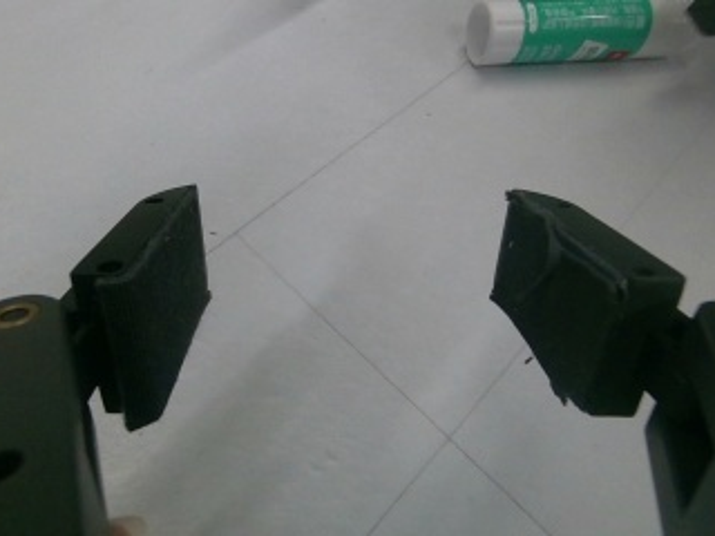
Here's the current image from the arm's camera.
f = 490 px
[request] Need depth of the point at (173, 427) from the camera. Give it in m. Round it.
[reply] about 0.13 m
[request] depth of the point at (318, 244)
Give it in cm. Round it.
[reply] about 16 cm
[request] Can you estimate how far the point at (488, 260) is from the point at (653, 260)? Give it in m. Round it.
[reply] about 0.08 m
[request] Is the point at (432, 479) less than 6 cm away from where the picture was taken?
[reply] no
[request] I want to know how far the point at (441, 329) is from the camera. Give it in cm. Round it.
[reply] about 15 cm
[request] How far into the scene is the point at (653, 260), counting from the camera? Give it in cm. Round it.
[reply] about 8 cm
